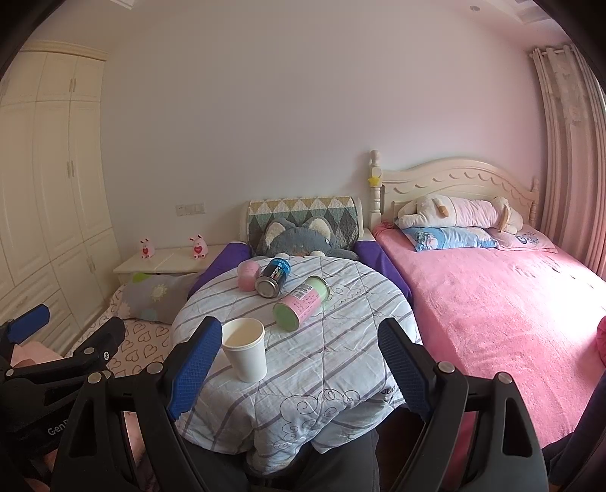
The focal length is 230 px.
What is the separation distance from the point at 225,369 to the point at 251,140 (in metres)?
1.41

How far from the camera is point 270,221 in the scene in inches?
53.74

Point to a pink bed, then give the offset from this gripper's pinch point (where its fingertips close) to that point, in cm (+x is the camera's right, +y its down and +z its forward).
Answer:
[492,303], offset (73.5, 12.9, 52.1)

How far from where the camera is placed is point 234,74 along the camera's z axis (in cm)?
116.9

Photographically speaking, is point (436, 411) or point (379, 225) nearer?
point (436, 411)

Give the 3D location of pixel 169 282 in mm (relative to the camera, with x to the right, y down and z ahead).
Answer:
(-760, 136, 1218)

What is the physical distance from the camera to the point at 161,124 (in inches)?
51.85

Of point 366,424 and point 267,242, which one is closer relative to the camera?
point 366,424

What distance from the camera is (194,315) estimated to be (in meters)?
0.51

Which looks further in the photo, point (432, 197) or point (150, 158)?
point (150, 158)

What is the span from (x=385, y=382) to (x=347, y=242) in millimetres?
1052

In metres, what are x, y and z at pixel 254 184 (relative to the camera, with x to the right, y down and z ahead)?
(-0.297, -0.497, 1.484)

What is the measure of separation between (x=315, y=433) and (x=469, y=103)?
2073 mm

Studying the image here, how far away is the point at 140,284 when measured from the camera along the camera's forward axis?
1218 millimetres

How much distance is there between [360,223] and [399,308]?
928 millimetres

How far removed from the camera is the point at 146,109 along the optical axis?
125.3 cm

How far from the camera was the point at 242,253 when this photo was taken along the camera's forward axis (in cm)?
128.0

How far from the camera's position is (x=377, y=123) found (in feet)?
4.14
